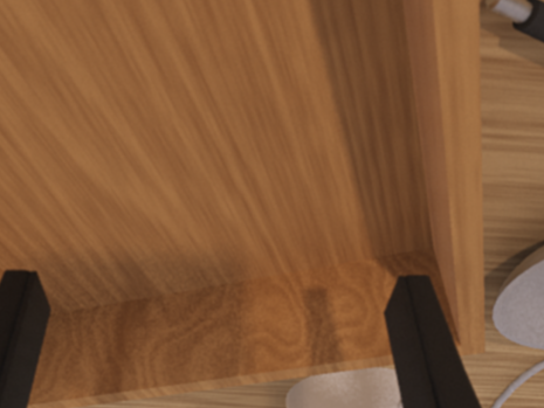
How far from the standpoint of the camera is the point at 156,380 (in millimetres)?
220

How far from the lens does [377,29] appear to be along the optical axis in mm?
152

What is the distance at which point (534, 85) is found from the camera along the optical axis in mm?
172

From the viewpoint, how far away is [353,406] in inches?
11.59

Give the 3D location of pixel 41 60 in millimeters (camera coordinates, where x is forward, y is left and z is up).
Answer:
(154, 63, 39)

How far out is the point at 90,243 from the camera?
0.709ft

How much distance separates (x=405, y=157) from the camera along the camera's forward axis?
7.38 inches

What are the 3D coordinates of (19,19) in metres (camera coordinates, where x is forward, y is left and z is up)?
(0.144, 0.065, 0.047)

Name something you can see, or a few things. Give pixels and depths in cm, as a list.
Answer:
- tray (152, 112): 16.9 cm

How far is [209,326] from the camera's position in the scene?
22.8 cm

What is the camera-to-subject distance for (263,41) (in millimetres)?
153

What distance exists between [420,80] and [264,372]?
0.388ft
